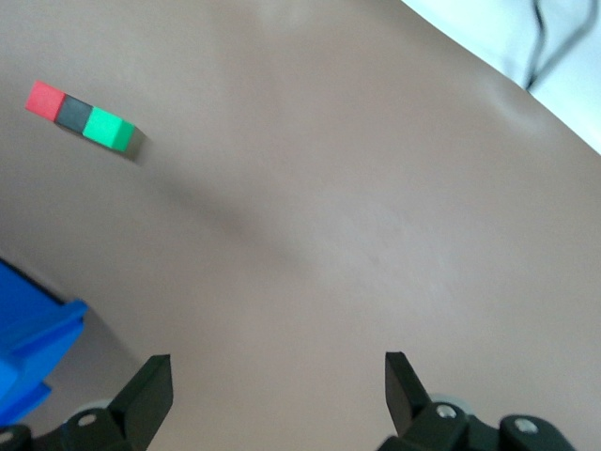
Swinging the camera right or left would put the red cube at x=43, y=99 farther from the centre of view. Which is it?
right
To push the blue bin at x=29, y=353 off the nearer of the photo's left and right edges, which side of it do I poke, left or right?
right
